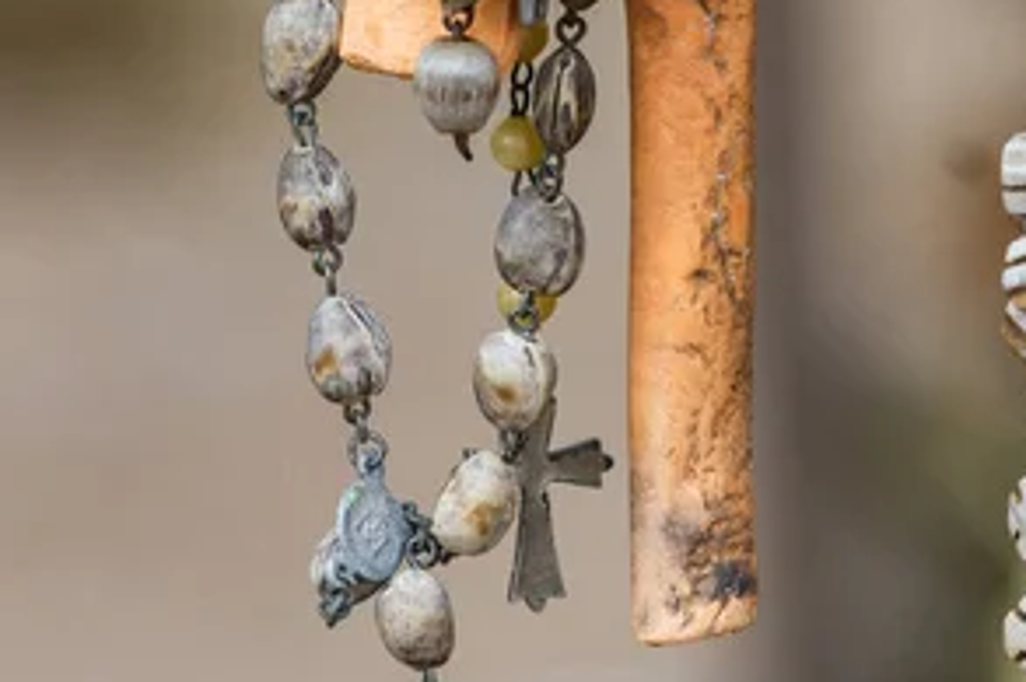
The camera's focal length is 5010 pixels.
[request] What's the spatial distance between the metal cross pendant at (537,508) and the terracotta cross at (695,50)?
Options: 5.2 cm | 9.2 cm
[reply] 5.2 cm
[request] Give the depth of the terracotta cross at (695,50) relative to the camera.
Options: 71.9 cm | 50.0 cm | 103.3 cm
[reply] 50.0 cm
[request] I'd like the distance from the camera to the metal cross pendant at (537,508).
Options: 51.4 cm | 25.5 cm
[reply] 51.4 cm
